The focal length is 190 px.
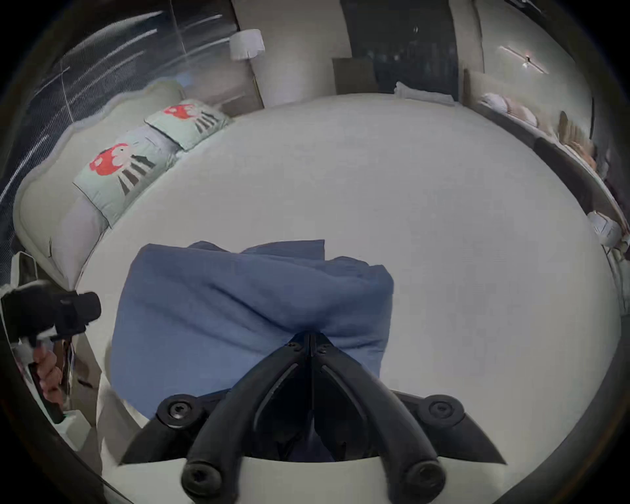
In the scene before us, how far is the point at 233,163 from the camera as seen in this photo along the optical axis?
358 mm

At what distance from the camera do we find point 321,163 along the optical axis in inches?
10.59

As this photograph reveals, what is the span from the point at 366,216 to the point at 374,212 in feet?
0.037

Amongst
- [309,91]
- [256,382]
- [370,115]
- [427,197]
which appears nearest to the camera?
[256,382]

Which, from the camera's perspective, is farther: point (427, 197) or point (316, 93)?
point (316, 93)

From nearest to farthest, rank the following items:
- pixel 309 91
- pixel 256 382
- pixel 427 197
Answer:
pixel 256 382 < pixel 427 197 < pixel 309 91

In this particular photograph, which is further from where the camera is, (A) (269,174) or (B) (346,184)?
(A) (269,174)

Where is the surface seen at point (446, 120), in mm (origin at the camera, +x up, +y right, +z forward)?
(418, 414, 389)

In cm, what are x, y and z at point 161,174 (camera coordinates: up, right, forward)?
(32.2, -63.1, 55.0)

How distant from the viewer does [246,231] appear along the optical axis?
20.2cm

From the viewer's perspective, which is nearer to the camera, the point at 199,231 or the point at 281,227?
the point at 281,227

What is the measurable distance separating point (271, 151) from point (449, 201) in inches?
13.42

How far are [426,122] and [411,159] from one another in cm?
29.0

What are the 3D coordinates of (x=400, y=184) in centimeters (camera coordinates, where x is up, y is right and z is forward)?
(8.4, 10.5, 20.4)

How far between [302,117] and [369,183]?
1.612ft

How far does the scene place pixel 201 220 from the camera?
0.793 feet

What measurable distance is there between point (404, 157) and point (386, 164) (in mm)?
44

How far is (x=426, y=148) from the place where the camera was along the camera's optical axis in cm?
26.3

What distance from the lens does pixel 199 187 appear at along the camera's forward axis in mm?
323

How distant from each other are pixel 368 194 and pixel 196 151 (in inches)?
30.13

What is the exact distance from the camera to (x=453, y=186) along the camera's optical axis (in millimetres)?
190

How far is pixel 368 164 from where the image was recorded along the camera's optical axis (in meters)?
0.245

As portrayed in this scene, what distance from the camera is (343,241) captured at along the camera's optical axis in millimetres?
167
